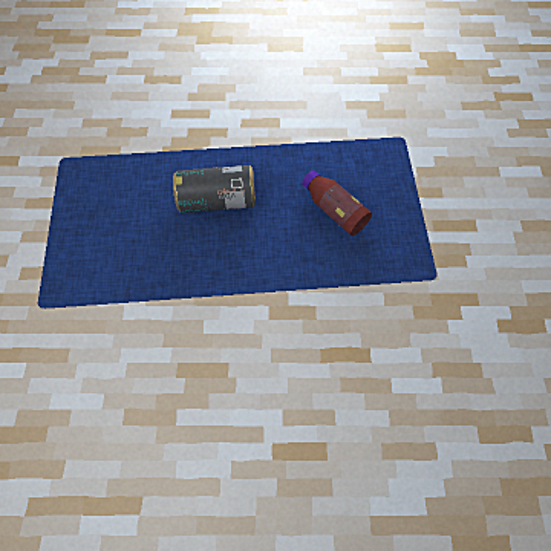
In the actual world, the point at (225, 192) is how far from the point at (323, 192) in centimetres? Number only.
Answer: 15.1
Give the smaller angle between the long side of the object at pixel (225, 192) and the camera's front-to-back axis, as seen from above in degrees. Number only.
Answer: 88
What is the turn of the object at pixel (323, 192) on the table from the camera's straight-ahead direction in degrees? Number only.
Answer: 39
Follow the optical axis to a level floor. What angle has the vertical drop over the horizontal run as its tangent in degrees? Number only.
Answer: 65
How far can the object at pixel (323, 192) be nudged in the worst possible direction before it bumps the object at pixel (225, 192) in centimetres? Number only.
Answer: 7.7
